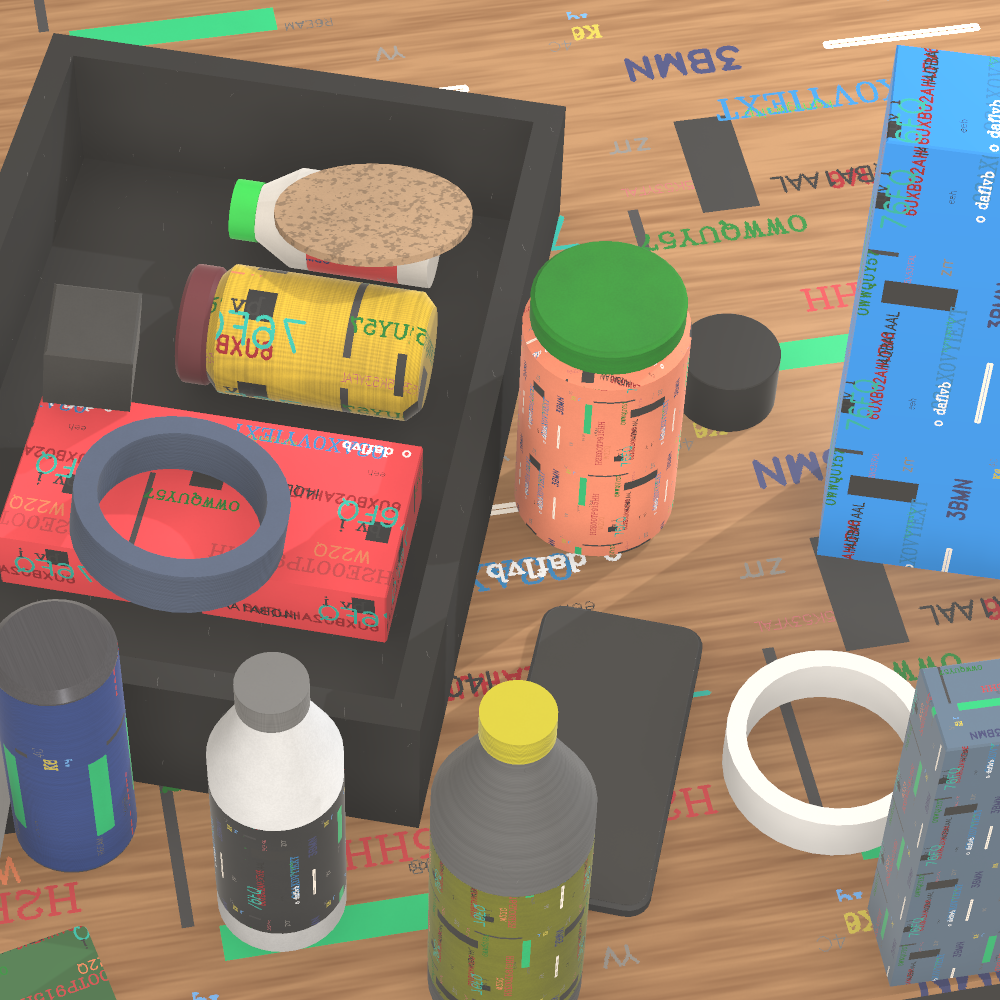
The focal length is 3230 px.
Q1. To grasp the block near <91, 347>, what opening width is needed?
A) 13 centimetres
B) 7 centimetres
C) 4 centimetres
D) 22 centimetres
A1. C

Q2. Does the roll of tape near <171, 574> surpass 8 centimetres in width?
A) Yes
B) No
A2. A

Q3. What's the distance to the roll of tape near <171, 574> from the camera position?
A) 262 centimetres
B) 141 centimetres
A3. B

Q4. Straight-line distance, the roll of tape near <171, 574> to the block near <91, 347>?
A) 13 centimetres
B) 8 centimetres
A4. A

